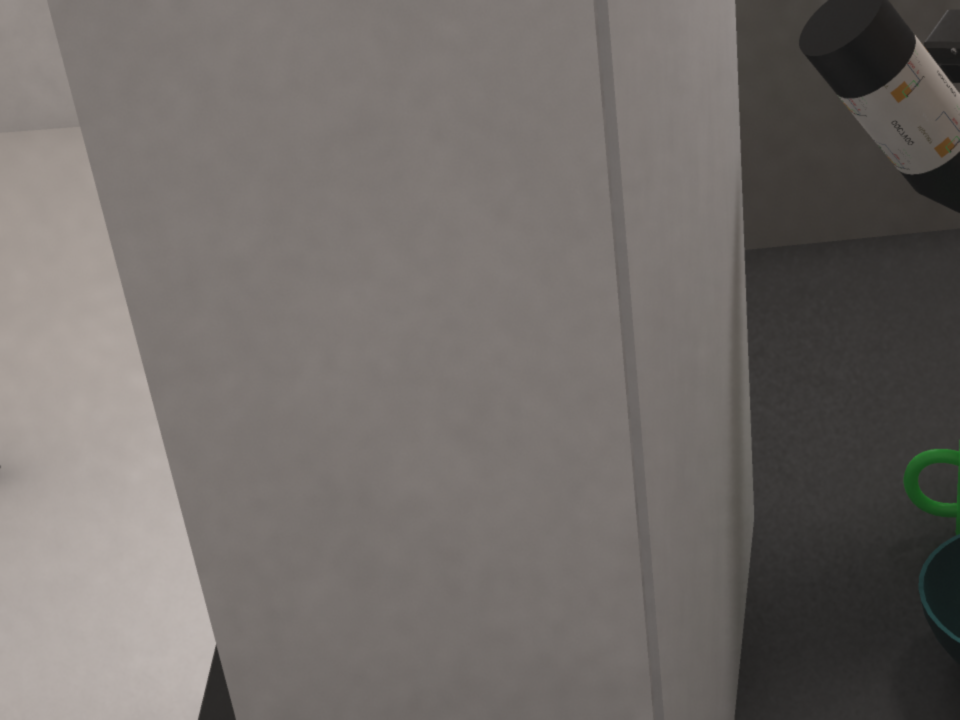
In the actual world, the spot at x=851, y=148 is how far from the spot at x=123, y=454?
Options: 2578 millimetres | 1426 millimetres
1426 millimetres
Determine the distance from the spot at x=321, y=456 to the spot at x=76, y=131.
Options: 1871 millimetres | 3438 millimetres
3438 millimetres
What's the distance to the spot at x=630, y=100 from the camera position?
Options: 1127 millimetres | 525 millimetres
525 millimetres
